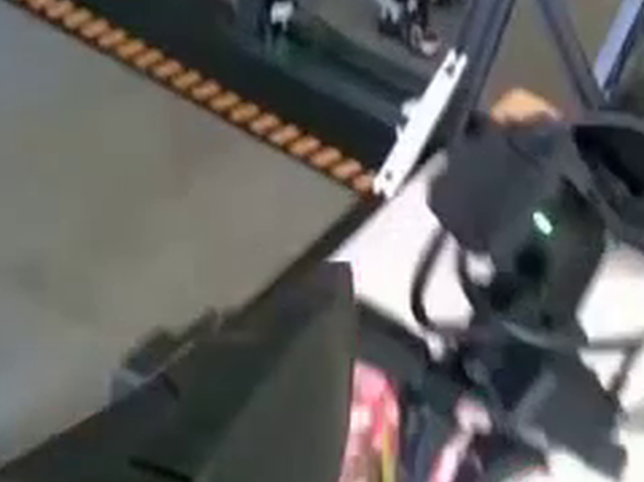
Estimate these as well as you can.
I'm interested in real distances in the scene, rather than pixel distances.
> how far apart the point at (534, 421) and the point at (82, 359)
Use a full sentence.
The point at (534, 421) and the point at (82, 359) sit about 1.26 meters from each other.
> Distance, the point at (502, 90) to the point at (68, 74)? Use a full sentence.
A straight line from the point at (502, 90) to the point at (68, 74) would be 1.49 meters long.
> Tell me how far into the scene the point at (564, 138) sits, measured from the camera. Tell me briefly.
The point at (564, 138) sits 0.42 meters from the camera.
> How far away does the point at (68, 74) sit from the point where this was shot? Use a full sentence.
The picture puts the point at (68, 74) at a depth of 2.20 meters.
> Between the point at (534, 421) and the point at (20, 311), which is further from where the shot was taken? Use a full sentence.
When the point at (20, 311) and the point at (534, 421) are compared by camera distance, the farther is the point at (20, 311).
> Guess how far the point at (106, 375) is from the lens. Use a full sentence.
The picture puts the point at (106, 375) at a depth of 1.58 meters.
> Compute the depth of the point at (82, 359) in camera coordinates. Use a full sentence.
The camera sees the point at (82, 359) at a depth of 1.59 meters.
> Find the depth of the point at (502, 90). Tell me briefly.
The point at (502, 90) is at a depth of 0.98 meters.
